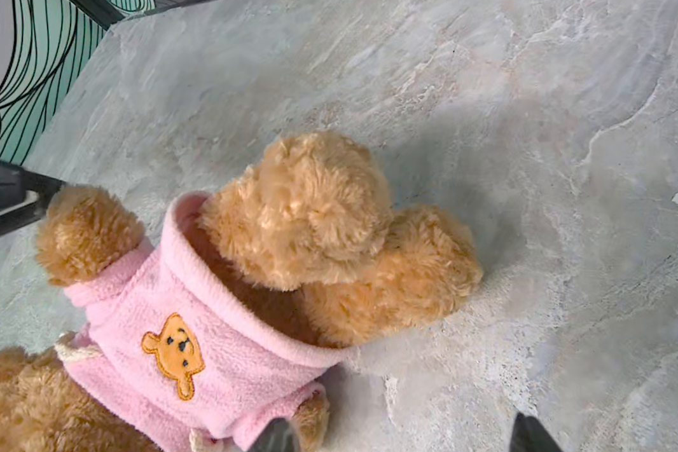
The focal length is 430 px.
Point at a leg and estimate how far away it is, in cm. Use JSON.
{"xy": [426, 274], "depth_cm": 20.5}
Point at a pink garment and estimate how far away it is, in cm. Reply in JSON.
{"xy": [159, 295], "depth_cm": 21.3}
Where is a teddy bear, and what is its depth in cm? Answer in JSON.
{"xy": [286, 271], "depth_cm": 19.2}
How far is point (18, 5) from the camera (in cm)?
64.9
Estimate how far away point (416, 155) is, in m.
0.328
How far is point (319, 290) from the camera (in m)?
0.217
